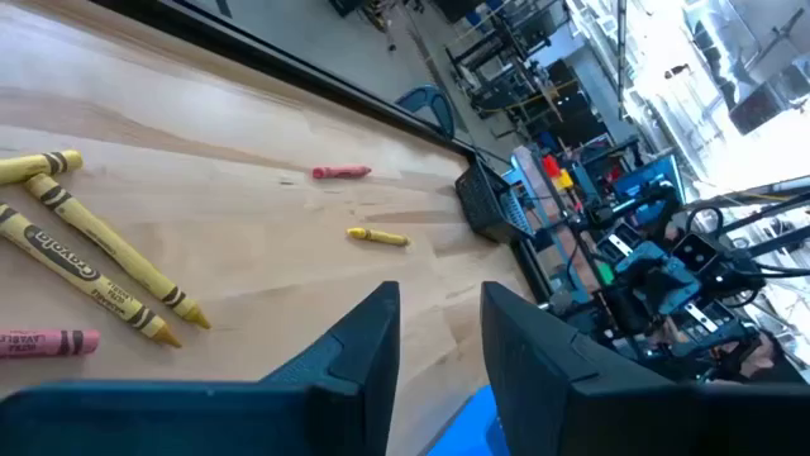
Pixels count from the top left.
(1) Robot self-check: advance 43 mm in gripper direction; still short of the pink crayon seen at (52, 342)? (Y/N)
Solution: N.
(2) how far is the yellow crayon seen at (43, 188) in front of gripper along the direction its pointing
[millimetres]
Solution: 63 mm.
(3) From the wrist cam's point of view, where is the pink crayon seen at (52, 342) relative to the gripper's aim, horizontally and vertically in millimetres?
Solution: 135 mm left; 30 mm down.
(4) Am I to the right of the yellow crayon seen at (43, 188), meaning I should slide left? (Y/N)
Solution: Y.
